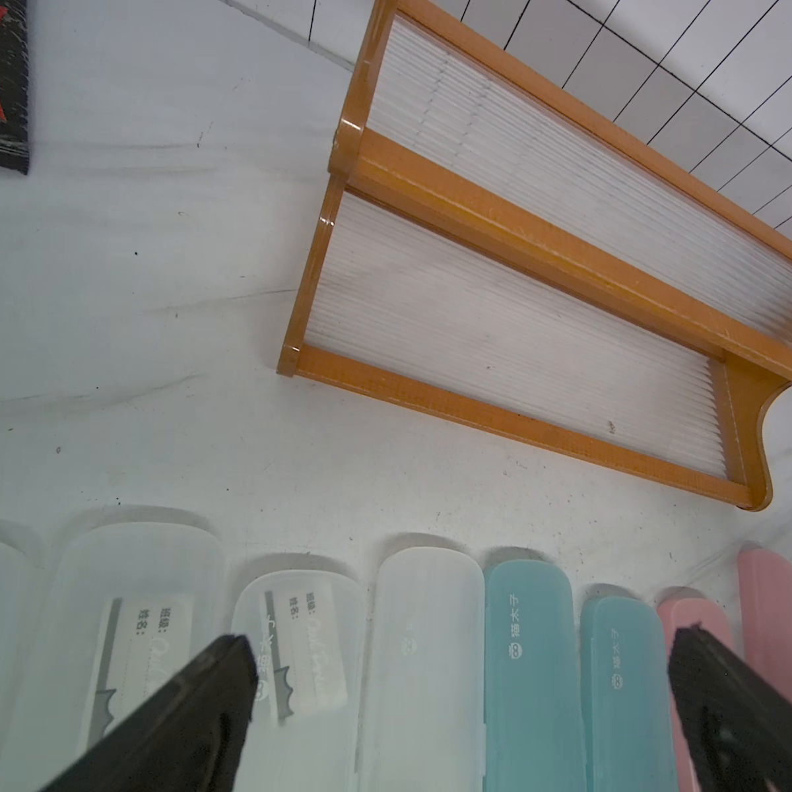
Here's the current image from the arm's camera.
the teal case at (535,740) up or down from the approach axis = down
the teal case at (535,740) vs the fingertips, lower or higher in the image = lower
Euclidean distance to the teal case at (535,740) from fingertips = 267 mm
